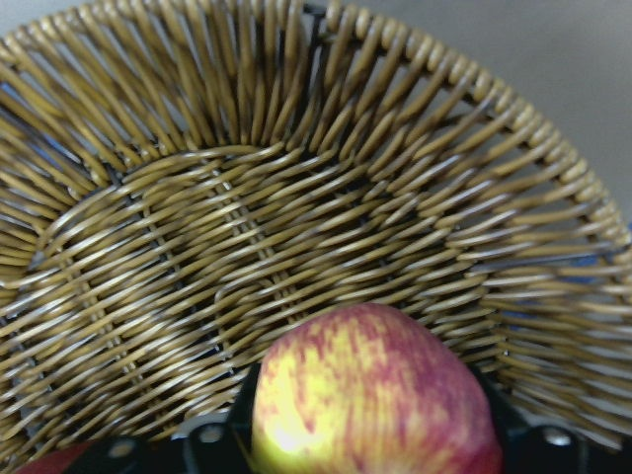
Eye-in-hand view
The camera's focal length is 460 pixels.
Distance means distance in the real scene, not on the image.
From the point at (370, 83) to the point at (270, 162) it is 4.3 centimeters.
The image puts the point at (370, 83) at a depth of 14.2 centimeters.
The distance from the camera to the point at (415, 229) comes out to 15.8 centimeters.
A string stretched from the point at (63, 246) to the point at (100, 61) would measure 6.5 centimeters.
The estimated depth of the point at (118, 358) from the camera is 16.6 centimeters.
